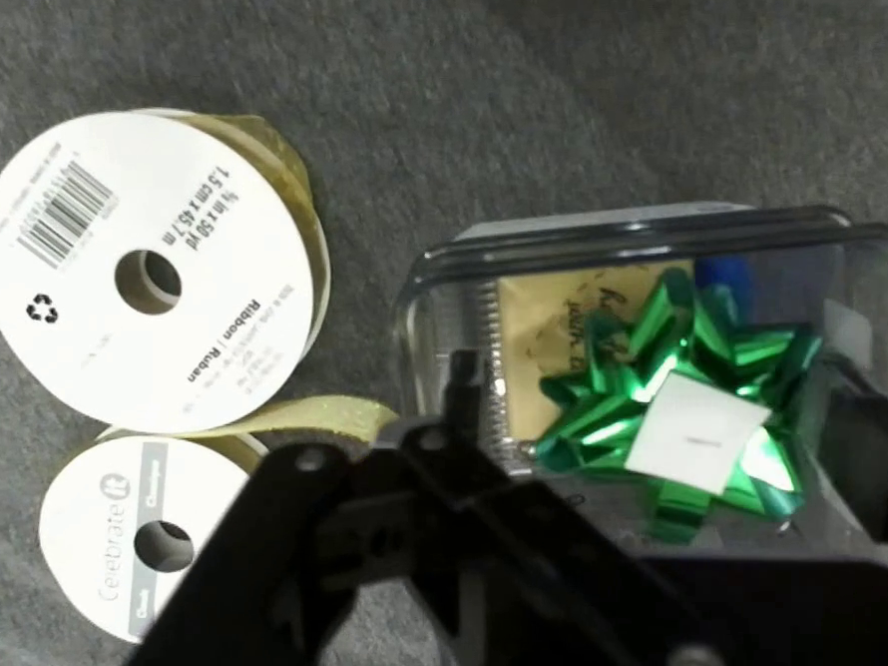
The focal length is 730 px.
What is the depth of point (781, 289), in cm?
16.9
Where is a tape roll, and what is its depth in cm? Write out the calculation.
Location: (136, 193)
Endpoints: (155, 111), (155, 432)
Size in pixels = 432 - 111 = 321 px
True size ≈ 10.1 cm
Depth = focal length · true size / size in pixels = 730 · 10.1 / 321 = 23.0 cm
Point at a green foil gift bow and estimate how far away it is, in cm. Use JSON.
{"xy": [747, 369], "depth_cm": 16.0}
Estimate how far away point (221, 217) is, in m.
0.211
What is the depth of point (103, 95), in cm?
22.3
